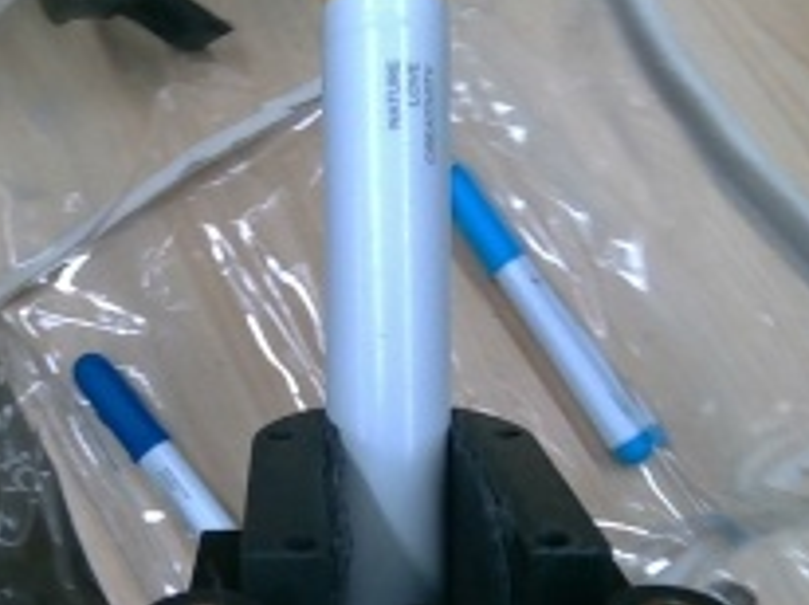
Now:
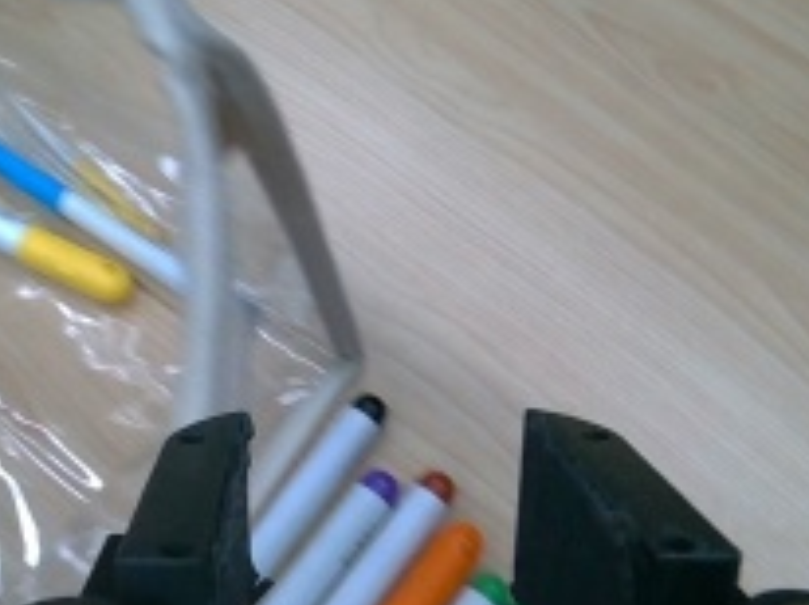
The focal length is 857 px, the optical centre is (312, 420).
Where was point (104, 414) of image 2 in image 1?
hidden
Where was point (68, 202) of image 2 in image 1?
[511, 269]
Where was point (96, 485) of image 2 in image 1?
hidden
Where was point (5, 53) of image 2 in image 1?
[475, 60]
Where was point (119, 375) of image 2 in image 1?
hidden
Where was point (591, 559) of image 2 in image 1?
on the gripper
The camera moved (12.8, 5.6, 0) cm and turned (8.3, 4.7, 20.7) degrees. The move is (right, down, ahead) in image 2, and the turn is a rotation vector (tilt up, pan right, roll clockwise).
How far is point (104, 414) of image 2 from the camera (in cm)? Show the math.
In image 1: hidden, so can't triangulate
Depth ≈ 32.4 cm
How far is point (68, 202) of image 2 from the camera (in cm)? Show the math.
In image 1: (511, 269)
Lens distortion: small
With the camera's turn undone = (511, 269) rotated by (-8.3, -4.7, -20.7) degrees = (394, 347)
Disparity in x = 394 - 68 = 326 px
Pixels from centre = 394 - 312 = 82 px
Depth = (focal length × move right - pixels from centre × move ahead) / disparity = (857 × 12.8 - 82 × 0) / 326 = (10969.6 - 0) / 326 = 10969.6 / 326 = 33.6 cm
